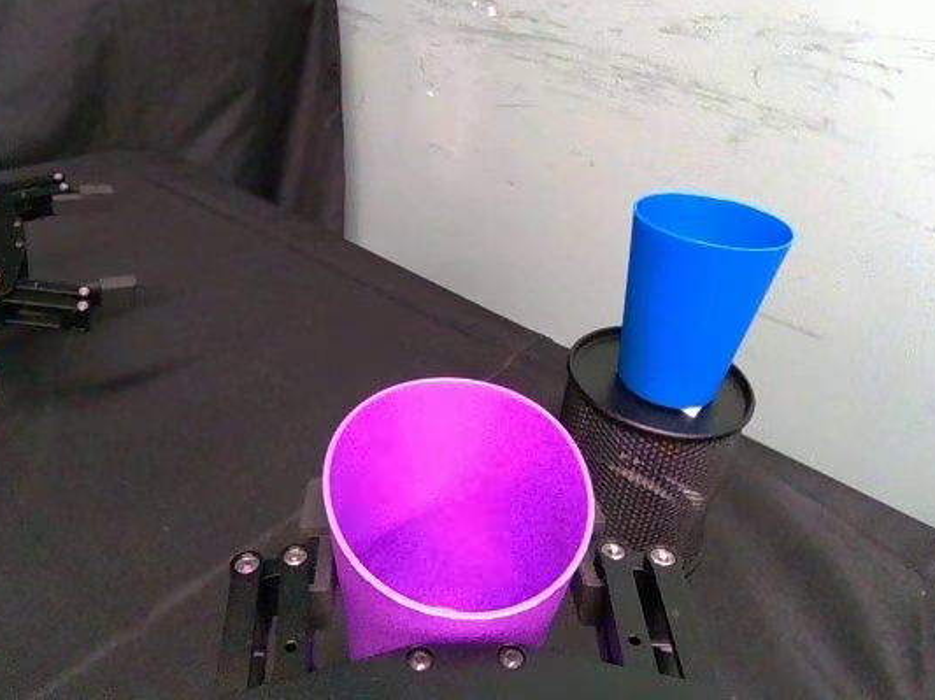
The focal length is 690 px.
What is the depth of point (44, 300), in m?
0.355
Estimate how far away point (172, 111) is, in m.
0.846
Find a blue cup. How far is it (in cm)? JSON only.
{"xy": [707, 253], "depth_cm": 26.2}
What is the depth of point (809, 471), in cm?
41.3
